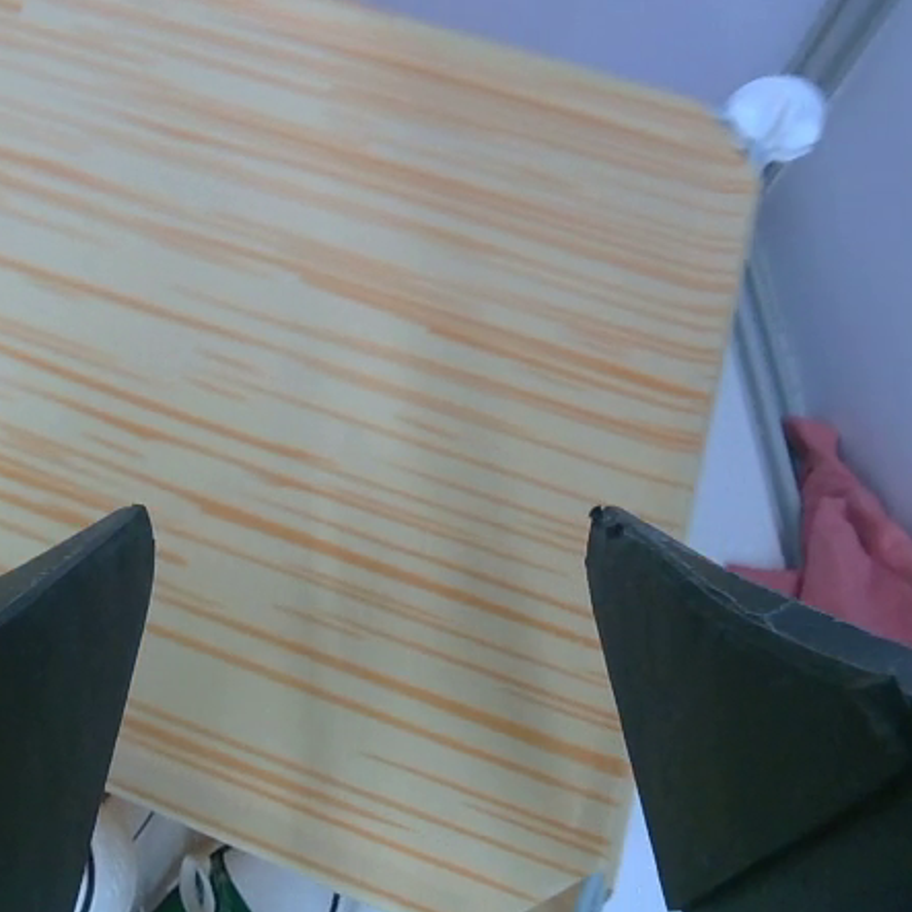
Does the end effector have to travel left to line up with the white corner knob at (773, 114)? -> nope
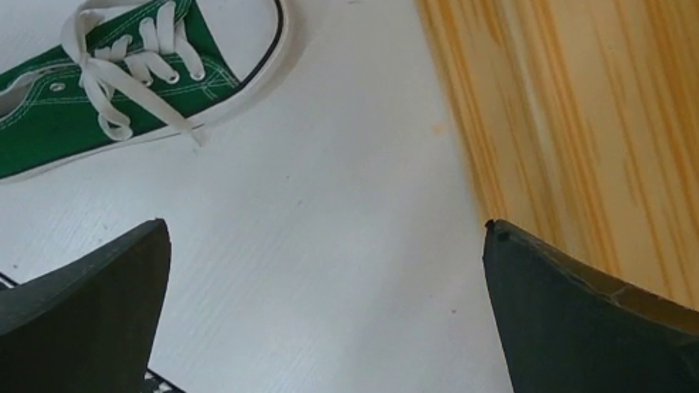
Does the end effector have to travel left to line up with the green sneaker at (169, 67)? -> yep
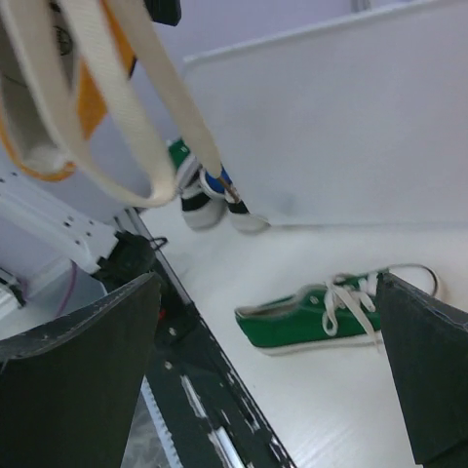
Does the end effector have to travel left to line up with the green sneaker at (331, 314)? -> nope
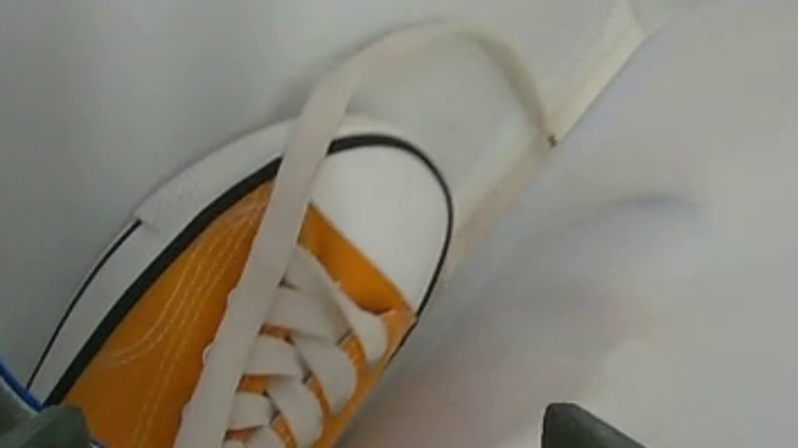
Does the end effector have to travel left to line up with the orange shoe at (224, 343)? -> yep
